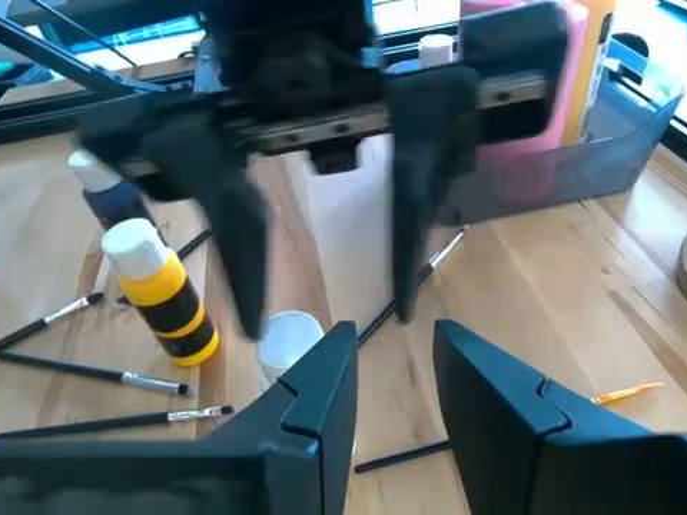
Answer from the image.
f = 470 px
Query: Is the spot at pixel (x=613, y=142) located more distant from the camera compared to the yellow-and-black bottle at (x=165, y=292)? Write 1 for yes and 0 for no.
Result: 1
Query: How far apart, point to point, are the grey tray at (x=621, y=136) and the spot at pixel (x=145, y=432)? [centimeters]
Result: 36.4 cm.
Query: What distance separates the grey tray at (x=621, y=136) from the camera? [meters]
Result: 0.317 m.
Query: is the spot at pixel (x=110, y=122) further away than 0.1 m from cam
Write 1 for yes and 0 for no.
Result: 1
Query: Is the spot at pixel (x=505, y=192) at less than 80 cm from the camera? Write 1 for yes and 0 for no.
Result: 1
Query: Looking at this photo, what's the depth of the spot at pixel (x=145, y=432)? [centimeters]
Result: 26.8 cm.
